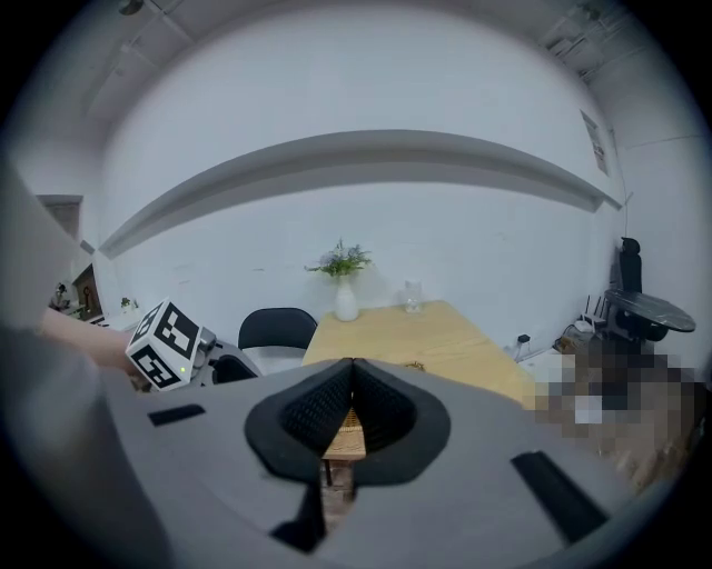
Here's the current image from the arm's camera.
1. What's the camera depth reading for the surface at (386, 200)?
69.4 cm
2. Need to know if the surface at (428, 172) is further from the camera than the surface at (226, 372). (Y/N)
Y
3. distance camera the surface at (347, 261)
60.5 cm
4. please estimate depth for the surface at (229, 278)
78.3 cm
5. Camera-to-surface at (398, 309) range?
75.3 cm
